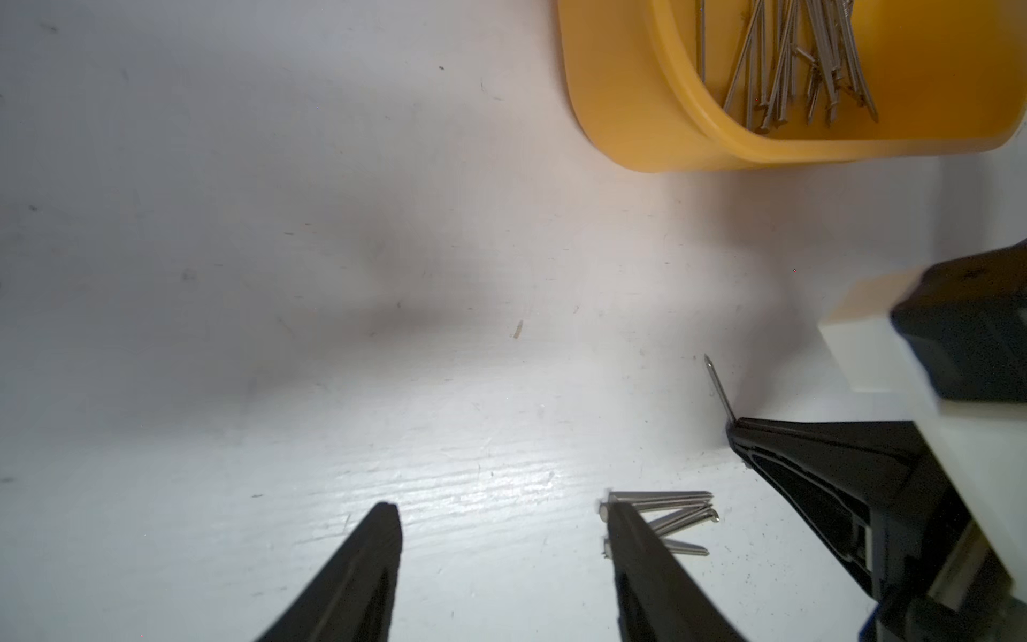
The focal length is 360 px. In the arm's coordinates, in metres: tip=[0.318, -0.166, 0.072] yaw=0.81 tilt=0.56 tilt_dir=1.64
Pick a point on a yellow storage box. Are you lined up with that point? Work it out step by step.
Yellow storage box: pixel (627, 99)
Spot straight below the gripper: (453, 433)
Error right in the image ≈ 0.050 m
Error up in the image ≈ 0.117 m
Image right, in the arm's axes = (cos(yaw), sin(yaw)) = (cos(0.81), sin(0.81)) = (0.689, 0.724)
Image up, in the arm's axes = (-sin(yaw), cos(yaw)) = (-0.724, 0.689)
Move = error right × image right + error up × image up = 0.050 × (0.689, 0.724) + 0.117 × (-0.724, 0.689) = (-0.050, 0.117) m
New position = tip + move = (0.318, -0.166) + (-0.050, 0.117) = (0.268, -0.049) m
Distance to move = √((-0.050)² + 0.117²) = 0.127 m
Lined up (within 0.02 m)? 0.127 ≥ 0.02, so no
